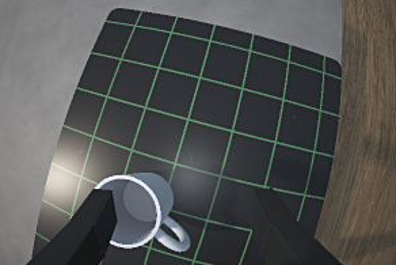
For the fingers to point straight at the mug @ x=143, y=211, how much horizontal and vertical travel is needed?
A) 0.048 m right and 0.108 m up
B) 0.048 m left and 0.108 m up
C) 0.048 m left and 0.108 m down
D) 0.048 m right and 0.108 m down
C)

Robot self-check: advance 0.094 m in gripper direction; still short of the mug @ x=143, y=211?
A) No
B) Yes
B)

